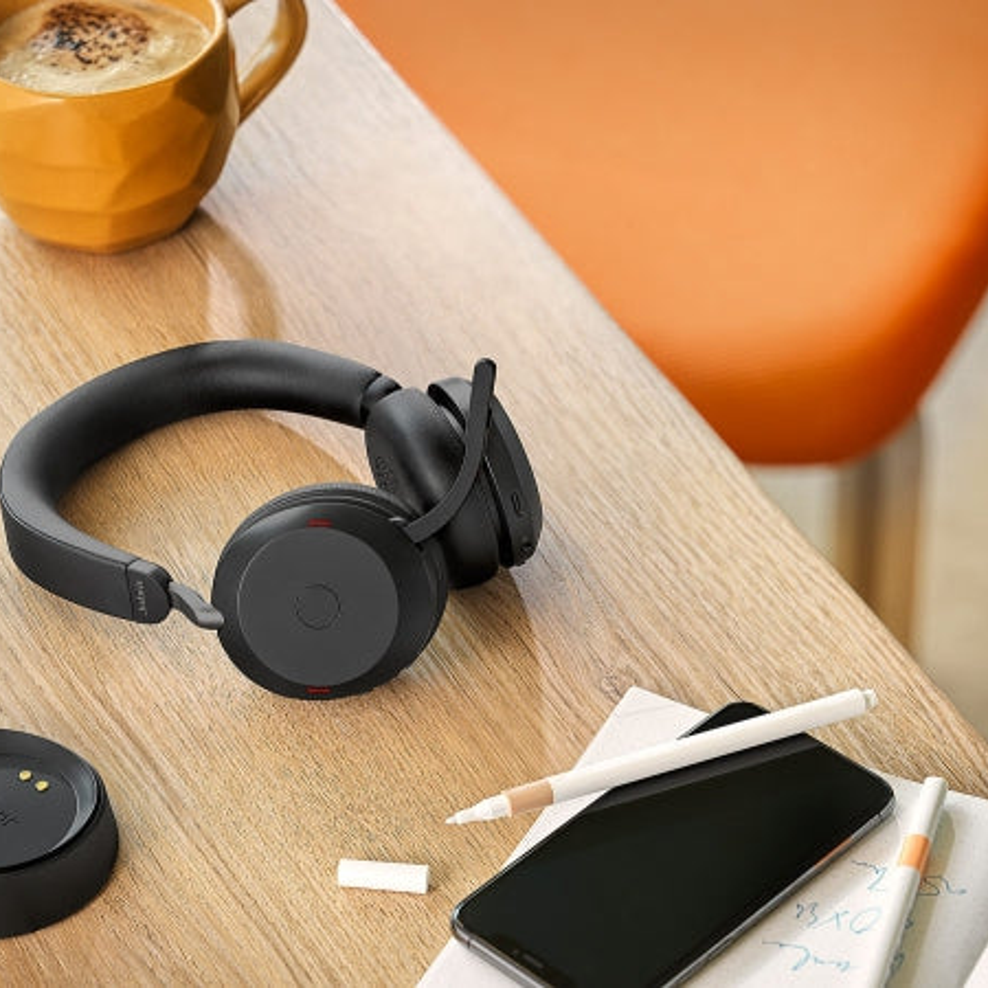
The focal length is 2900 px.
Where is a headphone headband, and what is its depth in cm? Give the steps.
Position in the image: (139, 416)
Edge pixels: (12, 552), (315, 350)
Size in pixels = √((315 − 12)² + (552 − 350)²) = 364 px
Physical size ≈ 13.2 cm
Distance = focal length × physical size ÷ size in pixels = 2900 × 13.2 ÷ 364 = 105.2 cm
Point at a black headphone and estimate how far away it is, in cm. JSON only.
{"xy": [301, 543], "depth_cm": 94.5}
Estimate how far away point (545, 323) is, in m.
1.12
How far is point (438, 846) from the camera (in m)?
0.92
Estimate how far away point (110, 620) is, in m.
0.99
